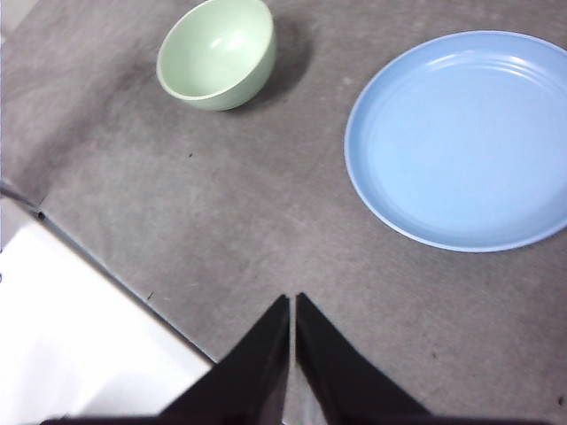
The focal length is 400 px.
- Looking at this photo, what's the depth of the spot at [156, 282]? Measure in centimetres. Roughly is fine. Don't use digits.
- Forty centimetres
- How far do you reckon the spot at [170, 409] is from the spot at [112, 192]? Measure in centimetres. Roughly is fine. Don't use digits.
- Forty-four centimetres
- distance camera the spot at [219, 276]
Measure in centimetres. Roughly is fine. Don't use digits.
- Thirty-eight centimetres
- Okay, the spot at [107, 311] versus the spot at [170, 409]: which one's closer to the camera?
- The spot at [170, 409]
- How far off is the spot at [219, 276] from the spot at [107, 311]? Measure in centimetres. Roughly is fine. Don't use digits.
- Twelve centimetres
